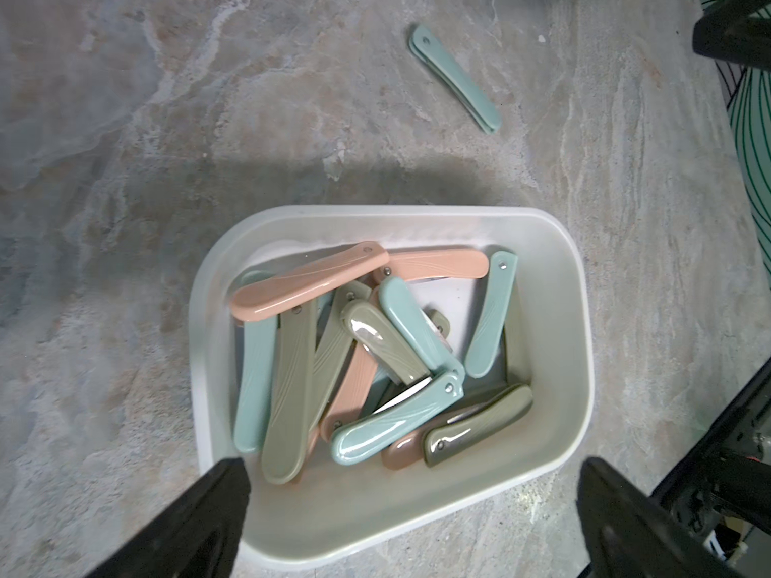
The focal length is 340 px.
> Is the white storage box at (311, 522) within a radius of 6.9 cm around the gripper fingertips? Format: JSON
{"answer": false}
